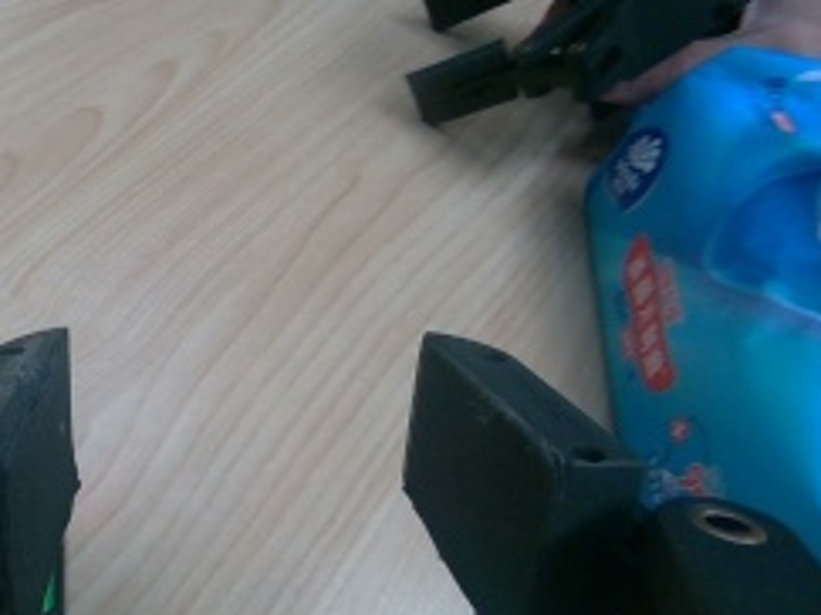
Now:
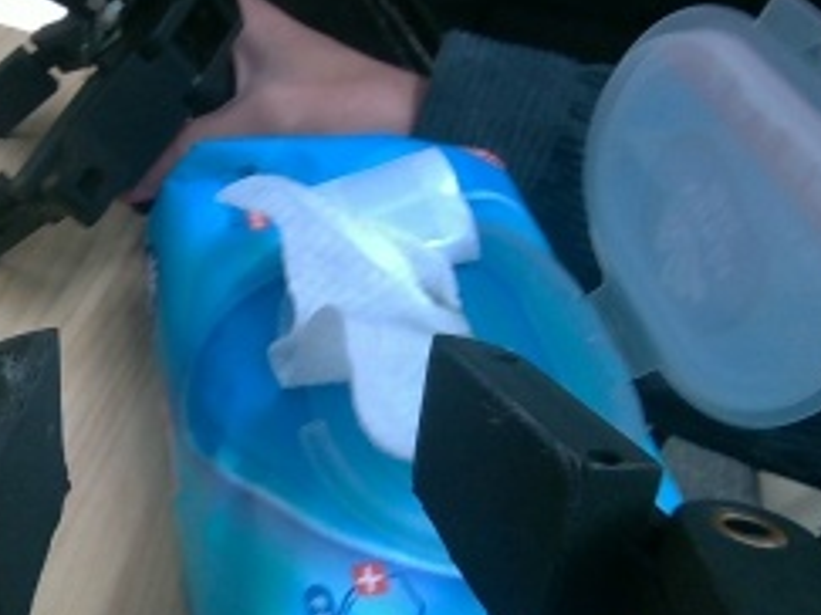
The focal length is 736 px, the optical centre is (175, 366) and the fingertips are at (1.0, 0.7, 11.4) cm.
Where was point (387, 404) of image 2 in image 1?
out of view
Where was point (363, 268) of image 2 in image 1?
out of view
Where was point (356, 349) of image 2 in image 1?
out of view
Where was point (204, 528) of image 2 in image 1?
[731, 336]
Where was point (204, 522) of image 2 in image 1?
[731, 332]
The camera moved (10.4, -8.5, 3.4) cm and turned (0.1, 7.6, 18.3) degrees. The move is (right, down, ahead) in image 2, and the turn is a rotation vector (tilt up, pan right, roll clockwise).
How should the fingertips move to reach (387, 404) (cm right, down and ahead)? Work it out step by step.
Match in image 1: out of view, so can't triangulate
Estimated depth ≈ 15.7 cm
Right of the camera = (x - centre x) * depth / focal length = (387 - 175) * 15.7 / 736 = 4.5 cm
Down from the camera = (y - centre y) * depth / focal length = (404 - 366) * 15.7 / 736 = 0.8 cm
Offset = (right, down, depth) - fingertips = (4.5, 0.8, 15.7) - (1.0, 0.7, 11.4) = (3.5, 0.1, 4.3) cm
Would closing now pinch that exact spot? no
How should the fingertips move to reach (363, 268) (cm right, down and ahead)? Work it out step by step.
Match in image 1: out of view, so can't triangulate
Estimated depth ≈ 17.5 cm
Right of the camera = (x - centre x) * depth / focal length = (363 - 175) * 17.5 / 736 = 4.5 cm
Down from the camera = (y - centre y) * depth / focal length = (268 - 366) * 17.5 / 736 = -2.3 cm
Offset = (right, down, depth) - fingertips = (4.5, -2.3, 17.5) - (1.0, 0.7, 11.4) = (3.5, -3.0, 6.1) cm
Would closing now pinch that exact spot? no
